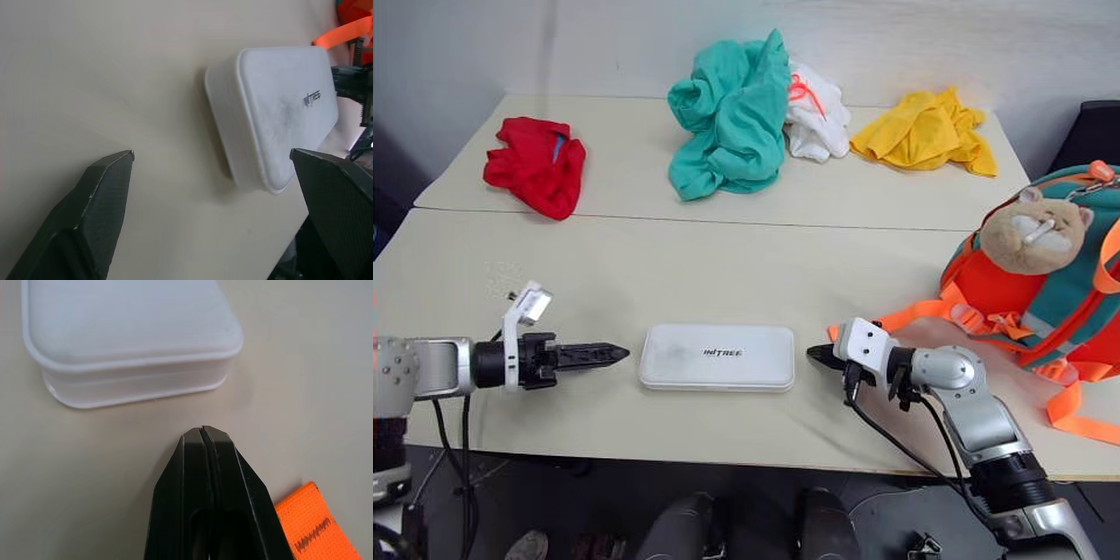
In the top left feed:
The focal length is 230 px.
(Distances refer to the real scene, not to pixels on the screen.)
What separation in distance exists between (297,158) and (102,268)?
84 mm

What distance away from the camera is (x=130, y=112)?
4.11 inches

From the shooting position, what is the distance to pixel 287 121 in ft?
0.447

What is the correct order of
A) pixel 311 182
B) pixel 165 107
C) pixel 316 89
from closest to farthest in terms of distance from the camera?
pixel 311 182
pixel 165 107
pixel 316 89

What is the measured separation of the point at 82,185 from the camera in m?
0.066

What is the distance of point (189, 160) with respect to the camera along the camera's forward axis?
12.8 centimetres

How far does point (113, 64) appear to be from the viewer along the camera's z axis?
0.328 ft

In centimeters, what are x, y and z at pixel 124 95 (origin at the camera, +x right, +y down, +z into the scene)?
(-2.7, -2.1, 10.3)

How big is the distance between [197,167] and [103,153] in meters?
0.056

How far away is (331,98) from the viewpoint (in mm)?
221

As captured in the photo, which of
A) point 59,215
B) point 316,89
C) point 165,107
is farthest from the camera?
point 316,89

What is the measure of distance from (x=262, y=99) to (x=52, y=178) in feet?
0.331

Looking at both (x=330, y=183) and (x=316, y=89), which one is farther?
(x=316, y=89)

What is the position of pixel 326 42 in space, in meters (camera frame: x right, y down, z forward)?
(0.188, -0.132, 0.304)

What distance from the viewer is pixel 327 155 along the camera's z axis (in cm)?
8.4

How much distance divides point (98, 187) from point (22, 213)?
0.106 ft

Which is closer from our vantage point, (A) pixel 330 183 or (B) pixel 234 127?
(A) pixel 330 183

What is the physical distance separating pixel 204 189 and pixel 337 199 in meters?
0.074

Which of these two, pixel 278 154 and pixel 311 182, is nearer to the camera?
pixel 311 182

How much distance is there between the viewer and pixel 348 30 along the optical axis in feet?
1.014

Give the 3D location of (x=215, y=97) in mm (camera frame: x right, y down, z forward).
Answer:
(16, -23, 124)

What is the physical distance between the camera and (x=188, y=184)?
0.414 ft
